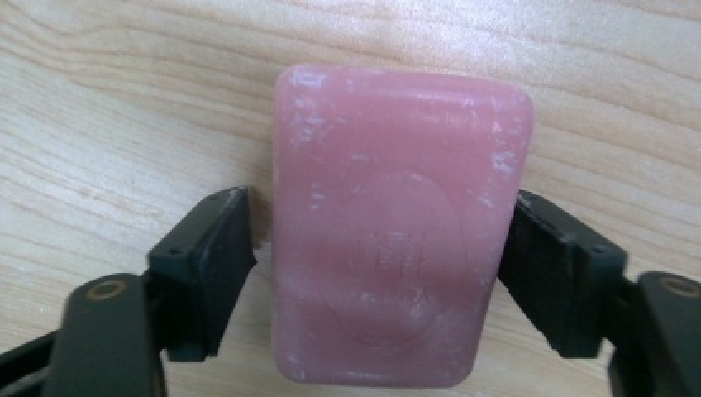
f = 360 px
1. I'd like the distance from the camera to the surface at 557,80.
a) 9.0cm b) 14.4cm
a
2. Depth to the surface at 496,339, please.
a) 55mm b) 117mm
b
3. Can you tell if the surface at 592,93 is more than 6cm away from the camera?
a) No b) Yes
b
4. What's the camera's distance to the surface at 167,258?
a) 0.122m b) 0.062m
b
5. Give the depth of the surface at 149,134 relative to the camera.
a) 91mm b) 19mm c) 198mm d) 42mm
a
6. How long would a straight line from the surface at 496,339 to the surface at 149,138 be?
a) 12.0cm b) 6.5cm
a
